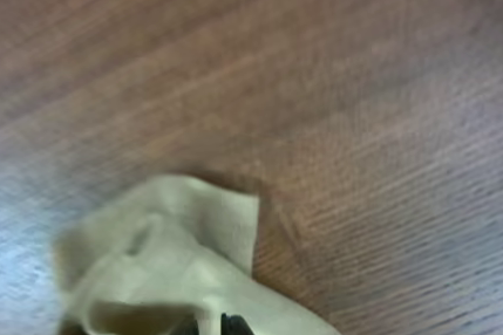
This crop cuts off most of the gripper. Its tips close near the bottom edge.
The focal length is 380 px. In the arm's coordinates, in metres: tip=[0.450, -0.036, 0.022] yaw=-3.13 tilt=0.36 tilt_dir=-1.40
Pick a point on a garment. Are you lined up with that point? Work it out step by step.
Garment: pixel (155, 257)
Spot straight below the gripper: (223, 292)
Offset right in the picture ≈ -0.023 m
Offset up in the picture ≈ 0.011 m
Picture right, in the arm's axes = (cos(yaw), sin(yaw)) = (cos(-3.13), sin(-3.13)) = (-1.000, -0.012)
Picture up, in the arm's axes = (-sin(yaw), cos(yaw)) = (0.012, -1.000)
Move = offset right × picture right + offset up × picture up = -0.023 × (-1.000, -0.012) + 0.011 × (0.012, -1.000) = (0.023, -0.011) m
Target = tip + move = (0.450, -0.036) + (0.023, -0.011) = (0.473, -0.047) m
Distance to move = √(0.023² + (-0.011)²) = 0.025 m
Lined up (within 0.02 m)? 0.025 ≥ 0.02, so no
